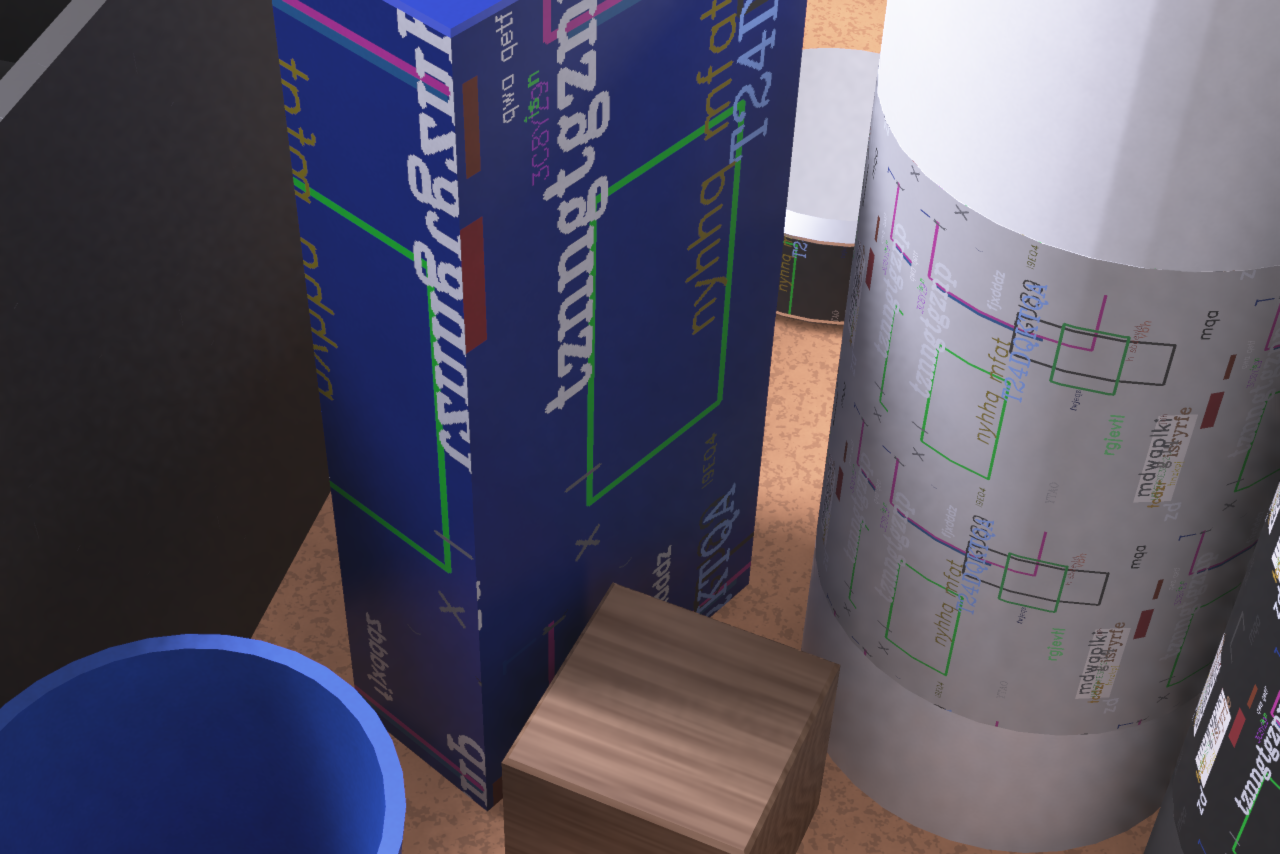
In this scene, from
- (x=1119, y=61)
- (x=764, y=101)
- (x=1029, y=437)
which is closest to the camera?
(x=1119, y=61)

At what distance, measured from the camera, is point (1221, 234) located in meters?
0.29

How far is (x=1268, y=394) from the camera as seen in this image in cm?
31.9

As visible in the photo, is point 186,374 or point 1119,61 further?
point 186,374

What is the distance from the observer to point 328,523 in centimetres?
46.3

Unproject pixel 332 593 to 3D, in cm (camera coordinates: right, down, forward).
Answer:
(-7.0, 3.8, 44.8)

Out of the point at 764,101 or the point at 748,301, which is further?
the point at 748,301

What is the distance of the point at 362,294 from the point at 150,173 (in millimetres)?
45

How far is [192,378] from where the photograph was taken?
37.6 cm

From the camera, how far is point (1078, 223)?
293 mm

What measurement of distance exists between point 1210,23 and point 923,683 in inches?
6.09

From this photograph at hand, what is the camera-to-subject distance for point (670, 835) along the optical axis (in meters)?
0.35

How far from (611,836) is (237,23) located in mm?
164

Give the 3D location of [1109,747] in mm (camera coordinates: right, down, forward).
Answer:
(91, 62, 381)

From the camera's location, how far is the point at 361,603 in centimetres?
39.5

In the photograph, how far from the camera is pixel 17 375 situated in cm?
30.9

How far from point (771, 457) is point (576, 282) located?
161 millimetres

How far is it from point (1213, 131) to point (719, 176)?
3.90 inches

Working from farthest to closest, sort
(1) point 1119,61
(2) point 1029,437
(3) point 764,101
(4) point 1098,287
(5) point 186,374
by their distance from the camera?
(5) point 186,374 > (3) point 764,101 > (2) point 1029,437 > (4) point 1098,287 > (1) point 1119,61

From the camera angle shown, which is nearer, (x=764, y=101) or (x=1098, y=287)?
(x=1098, y=287)

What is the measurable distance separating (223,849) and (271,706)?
4.0cm

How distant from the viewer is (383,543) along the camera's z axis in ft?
1.23

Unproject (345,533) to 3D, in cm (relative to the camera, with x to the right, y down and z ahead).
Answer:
(-5.7, 2.1, 38.2)
